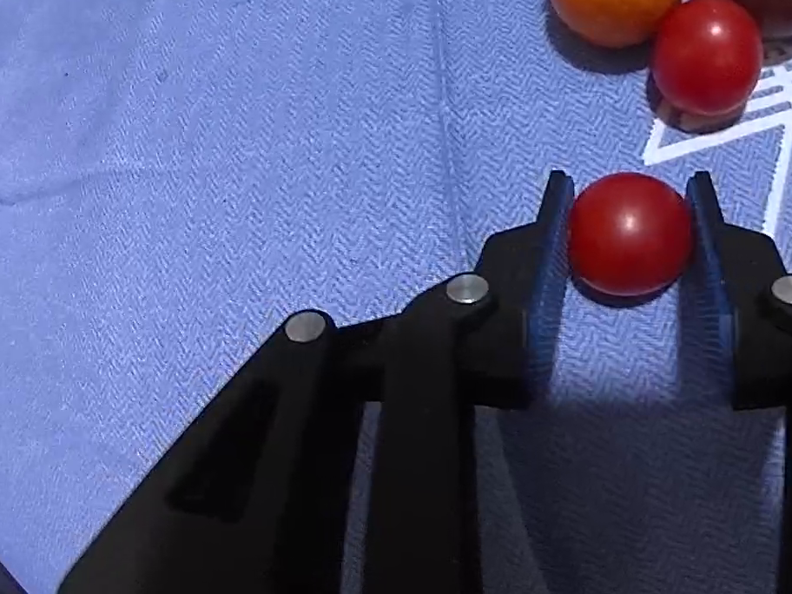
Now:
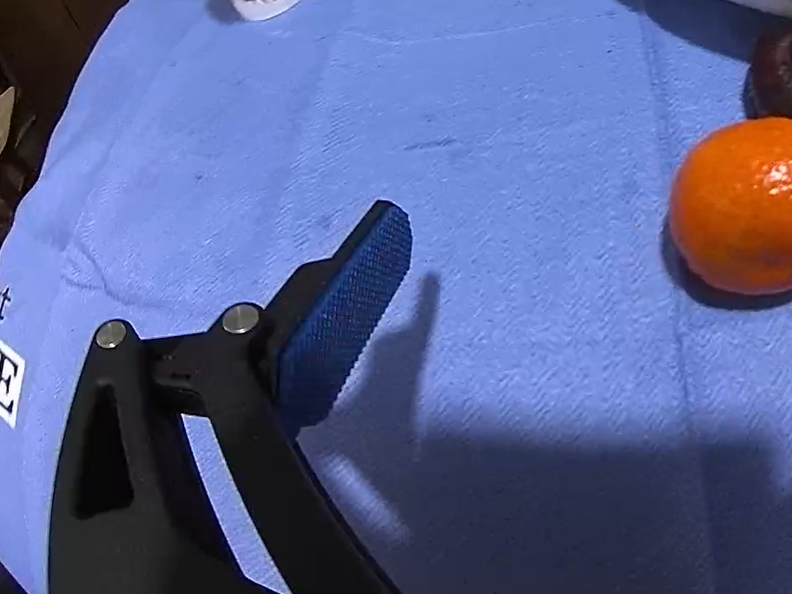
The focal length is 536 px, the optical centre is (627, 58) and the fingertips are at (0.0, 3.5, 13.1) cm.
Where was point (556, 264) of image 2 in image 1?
[342, 75]
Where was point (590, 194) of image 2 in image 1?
[374, 16]
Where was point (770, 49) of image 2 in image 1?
out of view
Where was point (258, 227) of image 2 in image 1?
[110, 95]
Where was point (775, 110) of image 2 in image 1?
out of view
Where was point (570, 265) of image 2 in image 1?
[352, 74]
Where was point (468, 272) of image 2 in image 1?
[269, 91]
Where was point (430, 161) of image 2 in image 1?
[247, 13]
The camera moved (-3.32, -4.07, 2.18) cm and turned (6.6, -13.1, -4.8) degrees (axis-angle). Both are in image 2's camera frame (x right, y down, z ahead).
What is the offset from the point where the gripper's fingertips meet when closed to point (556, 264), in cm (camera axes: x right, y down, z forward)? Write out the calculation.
Match in image 1: (342, 75)
Lens distortion: too large to triangulate
Depth by eye ≈ 14.1 cm
Right of the camera ≈ -2.0 cm
Down from the camera ≈ 5.8 cm
Offset = (right, down, depth) - fingertips = (-2.0, 5.8, 14.1) - (0.0, 3.5, 13.1) = (-2.0, 2.3, 1.0) cm
Is that point where the fingertips would close? no
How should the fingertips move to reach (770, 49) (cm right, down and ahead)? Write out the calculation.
Match in image 1: out of view, so can't triangulate
Depth by eye ≈ 16.8 cm
Right of the camera = (x - centre x) × depth / focal length = (770 - 627) × 16.8 / 536 = 4.5 cm
Down from the camera = (y - centre y) × depth / focal length = (49 - 58) × 16.8 / 536 = -0.3 cm
Offset = (right, down, depth) - fingertips = (4.5, -0.3, 16.8) - (0.0, 3.5, 13.1) = (4.5, -3.8, 3.7) cm
Is that point where the fingertips would close? no
